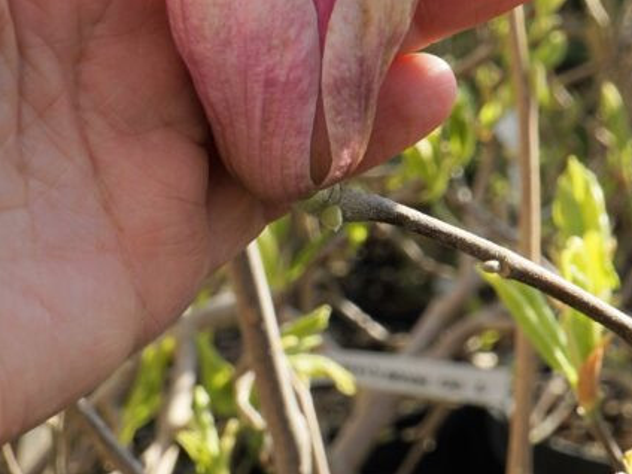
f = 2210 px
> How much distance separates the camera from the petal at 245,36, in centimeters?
37.8 centimeters or so.
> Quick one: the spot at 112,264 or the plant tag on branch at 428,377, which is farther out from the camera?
the plant tag on branch at 428,377
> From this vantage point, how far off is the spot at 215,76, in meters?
Depth: 0.387 meters.
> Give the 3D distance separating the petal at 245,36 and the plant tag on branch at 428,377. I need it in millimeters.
Around 220 millimeters.
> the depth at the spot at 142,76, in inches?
I'd say 16.9 inches.
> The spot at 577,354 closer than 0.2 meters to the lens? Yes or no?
no
